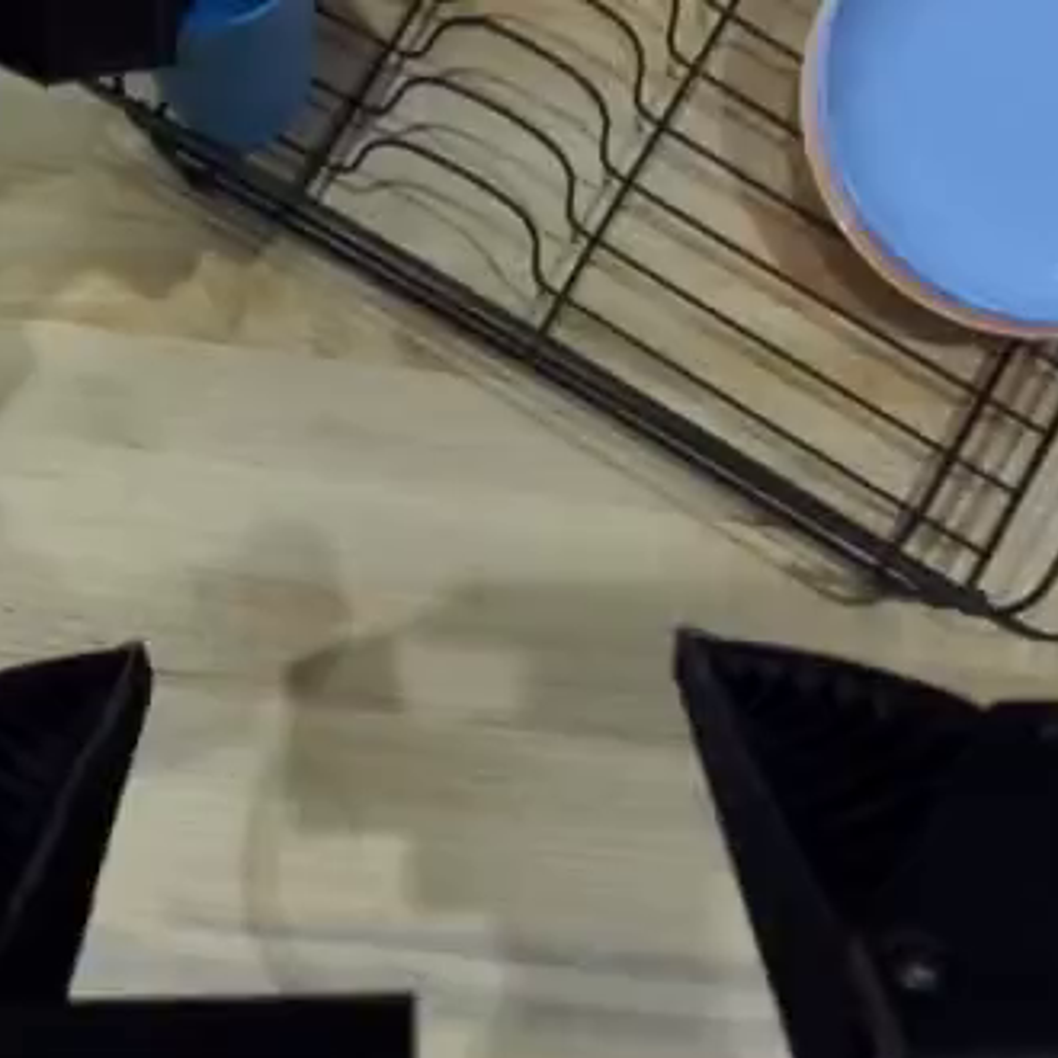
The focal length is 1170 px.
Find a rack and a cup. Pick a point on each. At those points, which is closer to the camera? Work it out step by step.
Rack: pixel (642, 290), depth ≈ 47.8 cm
Cup: pixel (238, 59), depth ≈ 37.6 cm
Depths: 37.6 < 47.8
Closer: cup
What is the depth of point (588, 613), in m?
0.466
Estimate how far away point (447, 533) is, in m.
0.467
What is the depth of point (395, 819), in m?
0.457
